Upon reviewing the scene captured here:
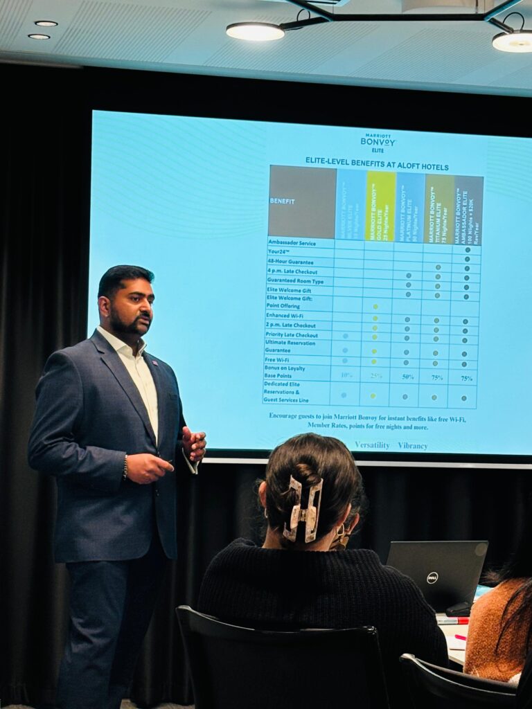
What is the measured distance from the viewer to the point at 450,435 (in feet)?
15.1

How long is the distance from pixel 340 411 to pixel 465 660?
2487mm

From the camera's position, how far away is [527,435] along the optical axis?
4.68 metres

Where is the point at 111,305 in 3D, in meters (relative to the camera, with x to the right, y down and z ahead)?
(-0.58, -0.18, 3.81)

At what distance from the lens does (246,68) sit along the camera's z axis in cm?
438

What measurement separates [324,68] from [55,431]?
6.43 ft

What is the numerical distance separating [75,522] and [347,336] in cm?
156

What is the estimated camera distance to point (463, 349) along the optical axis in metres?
4.61

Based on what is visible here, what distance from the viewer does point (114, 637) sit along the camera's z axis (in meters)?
3.59

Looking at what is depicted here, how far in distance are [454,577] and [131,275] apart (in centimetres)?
166

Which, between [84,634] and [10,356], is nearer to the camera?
[84,634]

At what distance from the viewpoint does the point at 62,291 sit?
443 centimetres

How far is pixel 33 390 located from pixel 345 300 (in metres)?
1.42

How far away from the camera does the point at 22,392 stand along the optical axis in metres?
4.40

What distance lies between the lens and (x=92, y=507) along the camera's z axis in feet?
11.8

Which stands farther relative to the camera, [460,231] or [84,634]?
[460,231]

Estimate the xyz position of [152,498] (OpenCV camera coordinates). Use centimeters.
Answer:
(-41, 52, 371)

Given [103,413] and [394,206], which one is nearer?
[103,413]

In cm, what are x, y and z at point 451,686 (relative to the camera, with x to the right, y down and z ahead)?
(30, 53, 165)

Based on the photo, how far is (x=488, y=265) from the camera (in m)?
4.64

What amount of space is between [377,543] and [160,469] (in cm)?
150
